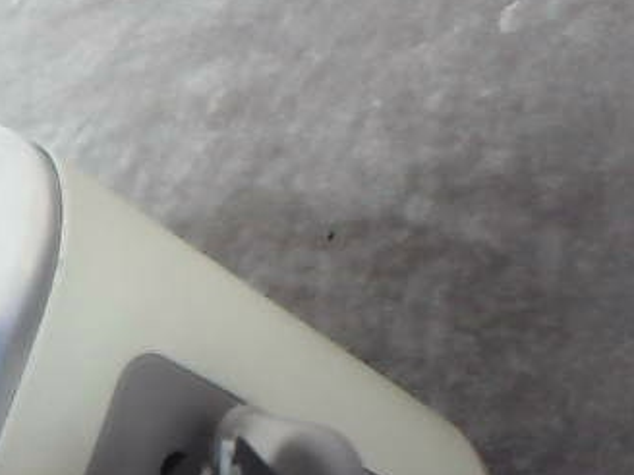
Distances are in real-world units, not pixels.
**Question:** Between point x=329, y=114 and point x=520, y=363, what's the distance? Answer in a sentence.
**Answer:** A string stretched from point x=329, y=114 to point x=520, y=363 would measure 6.5 inches.

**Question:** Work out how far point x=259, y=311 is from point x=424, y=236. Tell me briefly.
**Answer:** The distance separating point x=259, y=311 and point x=424, y=236 is roughly 6.2 inches.

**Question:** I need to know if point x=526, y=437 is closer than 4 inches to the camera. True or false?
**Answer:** false

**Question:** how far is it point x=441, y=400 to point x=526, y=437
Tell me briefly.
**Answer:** As the crow flies, point x=441, y=400 to point x=526, y=437 is 1.3 inches.

